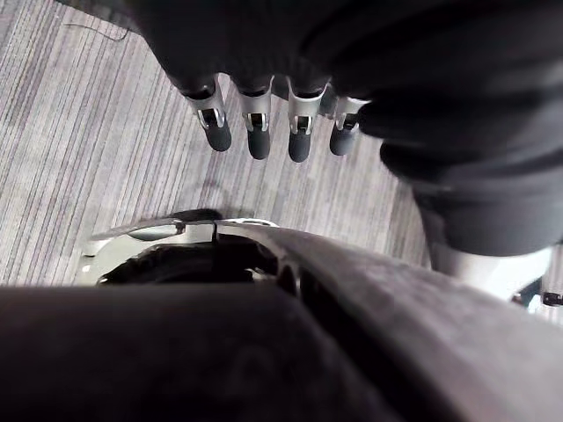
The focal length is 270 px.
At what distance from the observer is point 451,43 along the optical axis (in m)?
0.05

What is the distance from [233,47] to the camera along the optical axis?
7.4 cm

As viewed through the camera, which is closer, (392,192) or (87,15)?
(87,15)

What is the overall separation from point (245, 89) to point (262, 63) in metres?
0.04

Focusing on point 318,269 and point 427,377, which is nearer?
point 427,377

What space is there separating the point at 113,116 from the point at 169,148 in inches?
4.59

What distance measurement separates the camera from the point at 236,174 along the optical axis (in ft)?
2.10

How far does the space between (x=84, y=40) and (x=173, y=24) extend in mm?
669

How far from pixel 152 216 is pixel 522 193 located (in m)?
0.62

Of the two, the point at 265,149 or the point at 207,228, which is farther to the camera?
the point at 265,149

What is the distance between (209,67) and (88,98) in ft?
2.00

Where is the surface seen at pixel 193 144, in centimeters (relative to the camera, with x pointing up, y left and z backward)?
(16.9, 21.7, -60.3)

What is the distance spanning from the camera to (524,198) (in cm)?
6.2

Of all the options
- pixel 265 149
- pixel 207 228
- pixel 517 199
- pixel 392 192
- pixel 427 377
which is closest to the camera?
pixel 427 377

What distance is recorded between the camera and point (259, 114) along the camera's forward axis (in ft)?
0.48

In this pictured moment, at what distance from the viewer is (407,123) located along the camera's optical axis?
6.2 centimetres

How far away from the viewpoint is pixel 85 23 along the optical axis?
0.53 metres

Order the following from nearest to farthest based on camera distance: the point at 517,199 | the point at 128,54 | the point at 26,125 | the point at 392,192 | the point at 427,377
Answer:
the point at 427,377 → the point at 517,199 → the point at 26,125 → the point at 128,54 → the point at 392,192

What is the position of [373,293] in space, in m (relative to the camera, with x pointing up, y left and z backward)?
(-0.016, -0.019, -0.059)

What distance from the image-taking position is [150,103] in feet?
1.88

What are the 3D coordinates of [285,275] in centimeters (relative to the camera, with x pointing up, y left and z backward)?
(-1.7, 0.1, -8.1)

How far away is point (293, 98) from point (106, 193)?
552 millimetres

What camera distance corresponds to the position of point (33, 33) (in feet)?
1.62
